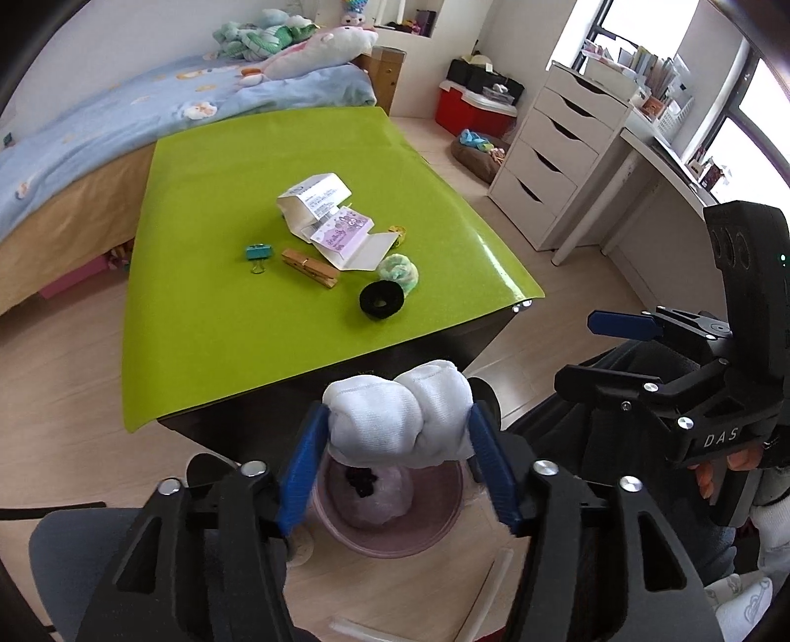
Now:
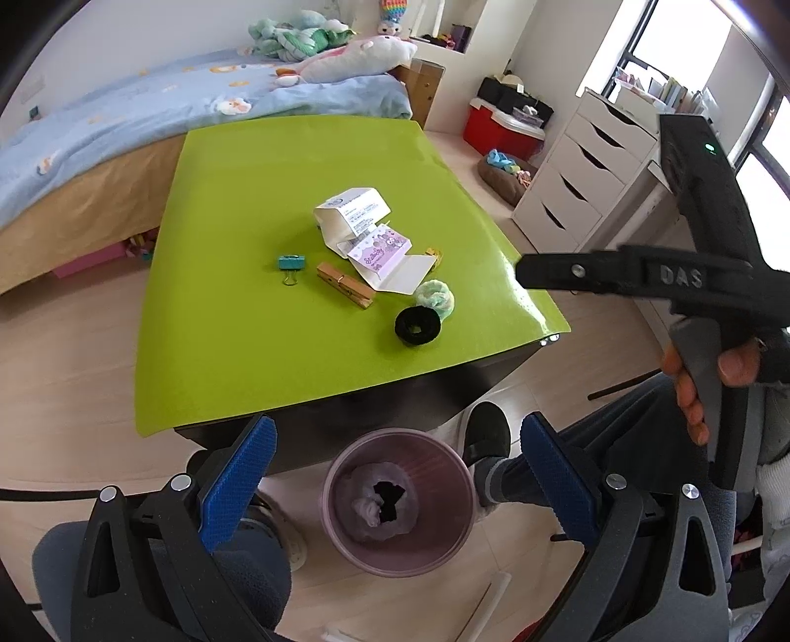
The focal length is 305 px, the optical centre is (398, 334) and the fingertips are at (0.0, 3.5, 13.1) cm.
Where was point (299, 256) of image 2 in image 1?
[265, 245]
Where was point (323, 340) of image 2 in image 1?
[291, 321]
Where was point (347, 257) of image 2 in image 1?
[311, 241]
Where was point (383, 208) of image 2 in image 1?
[344, 191]
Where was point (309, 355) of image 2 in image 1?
[279, 337]
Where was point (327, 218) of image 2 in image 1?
[289, 206]
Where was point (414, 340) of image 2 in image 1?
[379, 313]
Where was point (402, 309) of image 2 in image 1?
[366, 285]
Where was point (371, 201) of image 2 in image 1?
[331, 185]
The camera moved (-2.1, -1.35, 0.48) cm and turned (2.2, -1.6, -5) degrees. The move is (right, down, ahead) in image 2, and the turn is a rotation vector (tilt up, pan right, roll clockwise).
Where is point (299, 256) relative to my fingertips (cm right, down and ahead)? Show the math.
In image 1: (265, 245)
Lens distortion: too large to triangulate
Depth by eye ~ 27.7 cm
Right of the camera ~ -9.6 cm
Down from the camera ~ -7.6 cm
Offset = (right, down, depth) - fingertips = (-9.6, -7.6, 27.7) - (0.0, 3.5, 13.1) = (-9.6, -11.1, 14.6) cm
Between the fingers? no
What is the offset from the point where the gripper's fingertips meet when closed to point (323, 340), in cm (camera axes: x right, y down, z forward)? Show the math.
In image 1: (291, 321)
Lens distortion: too large to triangulate
Depth by eye ~ 24.7 cm
Right of the camera ~ -6.3 cm
Down from the camera ~ 0.5 cm
Offset = (right, down, depth) - fingertips = (-6.3, 0.5, 24.7) - (0.0, 3.5, 13.1) = (-6.3, -3.0, 11.6) cm
Between the fingers? no
